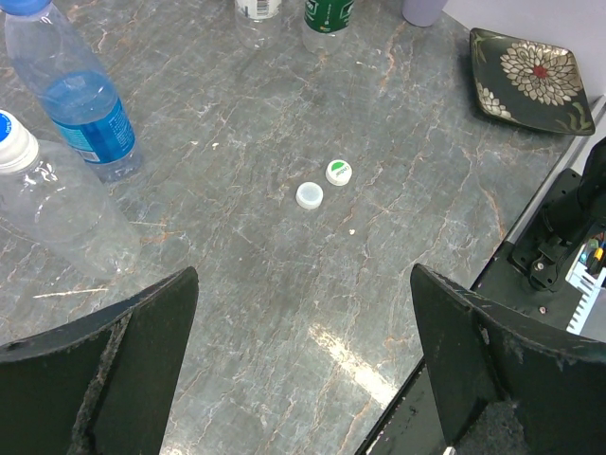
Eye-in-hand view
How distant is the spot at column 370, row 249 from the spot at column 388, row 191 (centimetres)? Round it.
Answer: I'd say 9 centimetres.
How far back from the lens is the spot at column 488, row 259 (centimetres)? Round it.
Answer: Roughly 47 centimetres.
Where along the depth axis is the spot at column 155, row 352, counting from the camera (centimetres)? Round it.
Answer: Approximately 11 centimetres.
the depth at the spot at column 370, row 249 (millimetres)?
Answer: It's about 444 millimetres away.
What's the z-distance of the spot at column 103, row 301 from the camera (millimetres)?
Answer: I'd estimate 372 millimetres.
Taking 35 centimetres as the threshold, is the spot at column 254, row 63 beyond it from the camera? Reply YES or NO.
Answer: YES.
